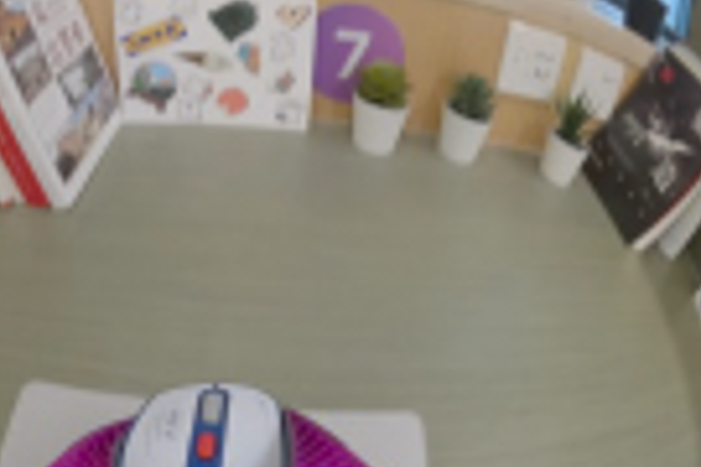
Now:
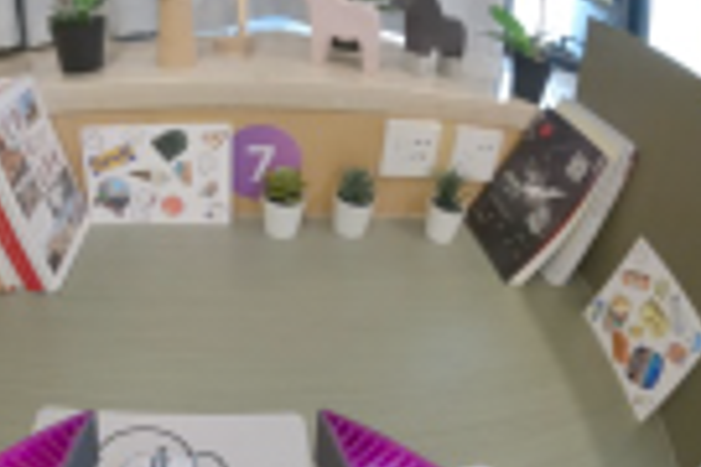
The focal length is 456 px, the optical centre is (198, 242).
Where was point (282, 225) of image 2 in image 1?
[377, 138]
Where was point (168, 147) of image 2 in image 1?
[231, 23]
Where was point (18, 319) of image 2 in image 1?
[11, 246]
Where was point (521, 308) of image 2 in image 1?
[644, 282]
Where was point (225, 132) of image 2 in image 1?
[308, 7]
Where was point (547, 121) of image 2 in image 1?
[667, 66]
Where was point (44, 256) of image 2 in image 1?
[50, 159]
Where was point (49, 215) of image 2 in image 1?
[62, 104]
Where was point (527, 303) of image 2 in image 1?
[648, 276]
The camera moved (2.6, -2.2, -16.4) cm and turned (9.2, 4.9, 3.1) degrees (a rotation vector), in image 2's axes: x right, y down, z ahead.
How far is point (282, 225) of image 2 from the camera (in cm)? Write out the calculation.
In image 1: (377, 138)
Lens distortion: too large to triangulate
Depth: about 62.2 cm
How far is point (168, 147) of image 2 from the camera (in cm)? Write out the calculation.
In image 1: (231, 23)
Lens distortion: too large to triangulate
Depth: about 62.1 cm
